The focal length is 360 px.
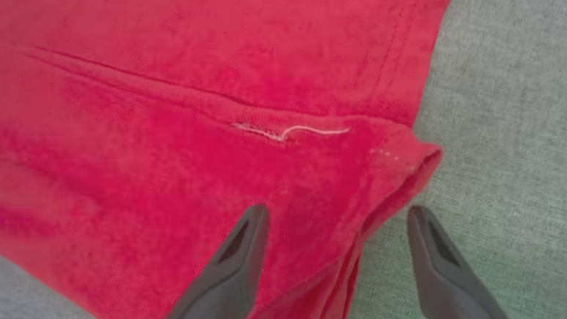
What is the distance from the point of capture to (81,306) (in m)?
0.15

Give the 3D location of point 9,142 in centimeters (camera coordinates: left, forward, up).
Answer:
(11.4, 16.5, 0.7)

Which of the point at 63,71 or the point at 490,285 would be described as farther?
the point at 63,71

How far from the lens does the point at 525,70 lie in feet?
0.43

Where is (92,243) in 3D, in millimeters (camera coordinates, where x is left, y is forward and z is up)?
(72, 148, -32)

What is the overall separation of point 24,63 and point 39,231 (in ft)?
0.25

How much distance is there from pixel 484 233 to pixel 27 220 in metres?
0.18

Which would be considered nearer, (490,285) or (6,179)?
(490,285)

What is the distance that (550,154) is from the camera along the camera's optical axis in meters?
0.12

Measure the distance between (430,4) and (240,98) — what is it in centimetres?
8.8

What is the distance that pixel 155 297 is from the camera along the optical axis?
0.14m

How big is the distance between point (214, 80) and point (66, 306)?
0.11 m

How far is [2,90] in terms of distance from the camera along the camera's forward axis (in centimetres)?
17.2

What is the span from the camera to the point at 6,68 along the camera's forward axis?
0.575 ft

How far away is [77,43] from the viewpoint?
17.1cm

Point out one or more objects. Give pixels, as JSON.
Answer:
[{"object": "loose white thread", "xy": [322, 132]}]

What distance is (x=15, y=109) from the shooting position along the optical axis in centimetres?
16.8
